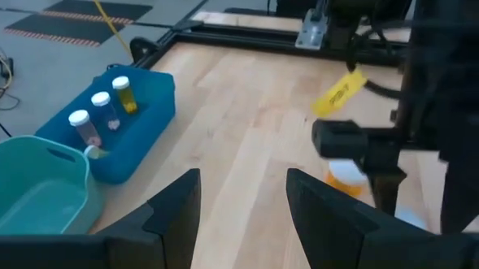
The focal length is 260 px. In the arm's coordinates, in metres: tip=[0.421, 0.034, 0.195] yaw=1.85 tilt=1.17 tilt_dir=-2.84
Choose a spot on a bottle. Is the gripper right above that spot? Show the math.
Bottle: pixel (119, 83)
Where the gripper would land: below the image
Gap right in the image ~ -0.178 m
Gap up in the image ~ 0.293 m
Image right, in the arm's axes = (cos(yaw), sin(yaw)) = (cos(1.85), sin(1.85)) = (-0.276, 0.961)
Image up, in the arm's axes = (-sin(yaw), cos(yaw)) = (-0.961, -0.276)
Move = gap right * image right + gap up * image up = -0.178 * (-0.276, 0.961) + 0.293 * (-0.961, -0.276) = (-0.232, -0.252) m
New position = tip + move = (0.421, 0.034) + (-0.232, -0.252) = (0.189, -0.218) m
Length of the move = sqrt((-0.232)**2 + (-0.252)**2) = 0.343 m
Lined up (within 0.02 m)? 0.343 >= 0.02, so no
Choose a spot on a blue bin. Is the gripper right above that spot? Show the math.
Blue bin: pixel (129, 141)
Where the gripper would land: below the image
Gap right in the image ~ -0.138 m
Gap up in the image ~ 0.177 m
Image right, in the arm's axes = (cos(yaw), sin(yaw)) = (cos(1.85), sin(1.85)) = (-0.276, 0.961)
Image up, in the arm's axes = (-sin(yaw), cos(yaw)) = (-0.961, -0.276)
Move = gap right * image right + gap up * image up = -0.138 * (-0.276, 0.961) + 0.177 * (-0.961, -0.276) = (-0.132, -0.181) m
New position = tip + move = (0.421, 0.034) + (-0.132, -0.181) = (0.289, -0.147) m
Length of the move = sqrt((-0.132)**2 + (-0.181)**2) = 0.224 m
Lined up (within 0.02 m)? 0.224 >= 0.02, so no
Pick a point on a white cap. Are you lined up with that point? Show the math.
White cap: pixel (78, 117)
Where the gripper would land: below the image
Gap right in the image ~ -0.217 m
Gap up in the image ~ 0.216 m
Image right, in the arm's axes = (cos(yaw), sin(yaw)) = (cos(1.85), sin(1.85)) = (-0.276, 0.961)
Image up, in the arm's axes = (-sin(yaw), cos(yaw)) = (-0.961, -0.276)
Move = gap right * image right + gap up * image up = -0.217 * (-0.276, 0.961) + 0.216 * (-0.961, -0.276) = (-0.148, -0.268) m
New position = tip + move = (0.421, 0.034) + (-0.148, -0.268) = (0.273, -0.234) m
Length of the move = sqrt((-0.148)**2 + (-0.268)**2) = 0.306 m
Lined up (within 0.02 m)? 0.306 >= 0.02, so no
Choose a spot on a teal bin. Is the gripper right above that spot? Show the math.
Teal bin: pixel (28, 190)
Where the gripper would land: below the image
Gap right in the image ~ -0.281 m
Gap up in the image ~ 0.138 m
Image right, in the arm's axes = (cos(yaw), sin(yaw)) = (cos(1.85), sin(1.85)) = (-0.276, 0.961)
Image up, in the arm's axes = (-sin(yaw), cos(yaw)) = (-0.961, -0.276)
Move = gap right * image right + gap up * image up = -0.281 * (-0.276, 0.961) + 0.138 * (-0.961, -0.276) = (-0.055, -0.308) m
New position = tip + move = (0.421, 0.034) + (-0.055, -0.308) = (0.366, -0.274) m
Length of the move = sqrt((-0.055)**2 + (-0.308)**2) = 0.313 m
Lined up (within 0.02 m)? 0.313 >= 0.02, so no
